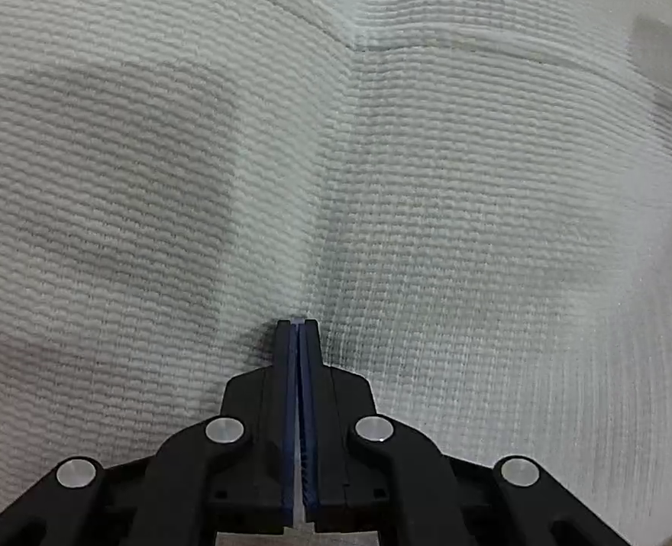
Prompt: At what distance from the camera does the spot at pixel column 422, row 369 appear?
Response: The camera is separated from the spot at pixel column 422, row 369 by 0.119 metres.

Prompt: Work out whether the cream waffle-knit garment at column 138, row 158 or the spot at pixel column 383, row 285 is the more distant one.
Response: When the cream waffle-knit garment at column 138, row 158 and the spot at pixel column 383, row 285 are compared by camera distance, the farther is the spot at pixel column 383, row 285.

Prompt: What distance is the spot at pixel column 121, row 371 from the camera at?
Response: The camera sees the spot at pixel column 121, row 371 at a depth of 0.100 metres.

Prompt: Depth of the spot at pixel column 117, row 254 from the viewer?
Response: In camera coordinates, the spot at pixel column 117, row 254 has a depth of 0.099 metres.

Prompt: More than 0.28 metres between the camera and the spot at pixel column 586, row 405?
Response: No

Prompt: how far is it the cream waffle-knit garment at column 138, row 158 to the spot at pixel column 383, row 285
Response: From the cream waffle-knit garment at column 138, row 158 to the spot at pixel column 383, row 285 it is 0.069 metres.

